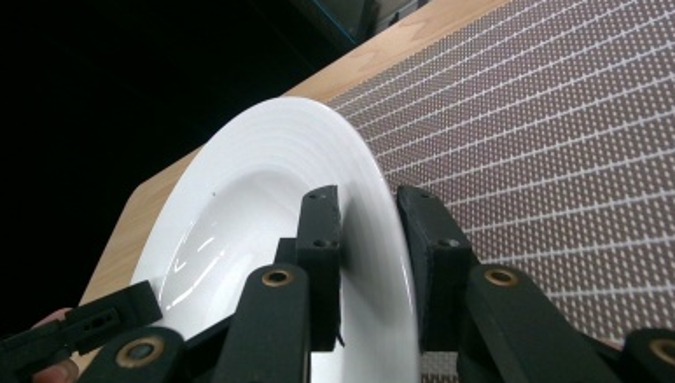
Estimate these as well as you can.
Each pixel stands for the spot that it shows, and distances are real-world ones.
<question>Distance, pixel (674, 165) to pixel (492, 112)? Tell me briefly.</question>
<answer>~65 millimetres</answer>
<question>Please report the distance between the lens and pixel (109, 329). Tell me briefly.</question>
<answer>About 188 millimetres.</answer>
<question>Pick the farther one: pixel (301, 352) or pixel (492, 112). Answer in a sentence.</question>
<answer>Pixel (492, 112) is deeper.</answer>
